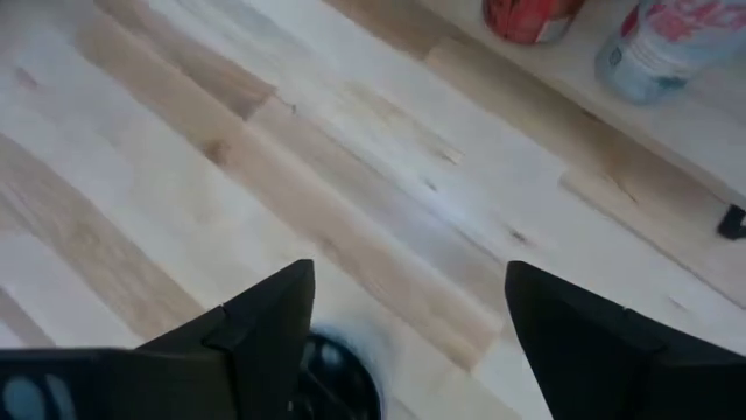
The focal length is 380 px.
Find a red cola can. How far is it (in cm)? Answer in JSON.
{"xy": [527, 21], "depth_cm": 24.3}
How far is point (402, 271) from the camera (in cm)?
28.5
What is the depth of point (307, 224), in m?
0.297
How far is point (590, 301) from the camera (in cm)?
7.8
